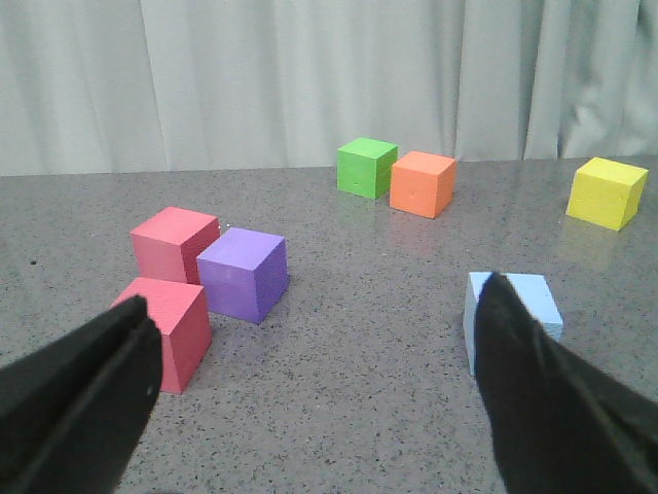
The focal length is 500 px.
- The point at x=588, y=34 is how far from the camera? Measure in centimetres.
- The depth is 72.2 cm.
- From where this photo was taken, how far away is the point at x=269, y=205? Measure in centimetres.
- Depth: 67.5 cm.
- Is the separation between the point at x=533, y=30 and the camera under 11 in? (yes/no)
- No.
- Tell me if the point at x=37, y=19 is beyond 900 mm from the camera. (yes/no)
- No.
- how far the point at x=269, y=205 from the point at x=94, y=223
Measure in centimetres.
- Somewhere around 22.1 cm.
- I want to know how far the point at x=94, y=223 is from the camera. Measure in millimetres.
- I'd estimate 640 mm.
